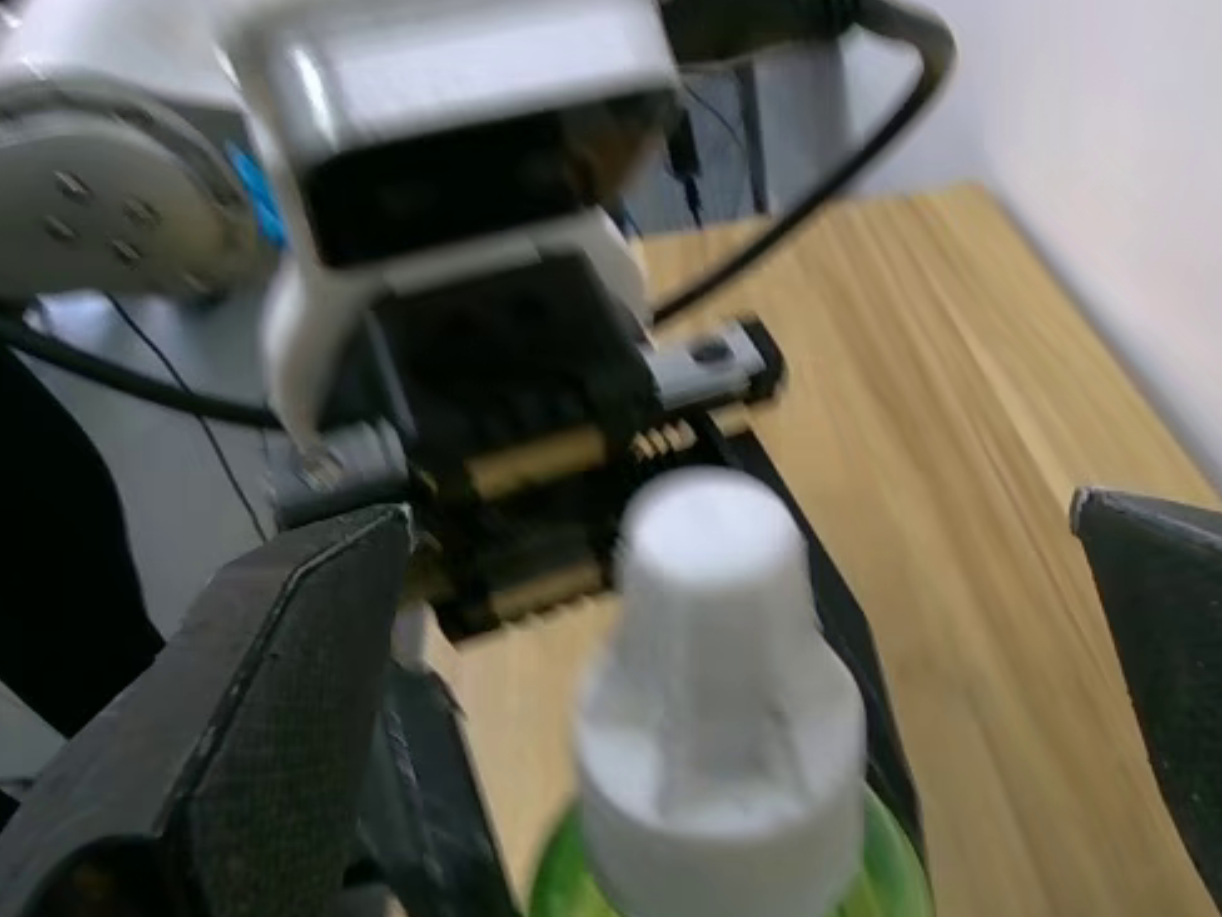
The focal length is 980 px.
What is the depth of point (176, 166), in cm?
19.8
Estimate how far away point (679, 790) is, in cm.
9.5
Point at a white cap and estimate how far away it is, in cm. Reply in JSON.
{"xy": [722, 717], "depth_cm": 9.3}
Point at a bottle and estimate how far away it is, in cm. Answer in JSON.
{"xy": [727, 883], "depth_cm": 9.5}
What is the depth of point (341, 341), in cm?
13.9
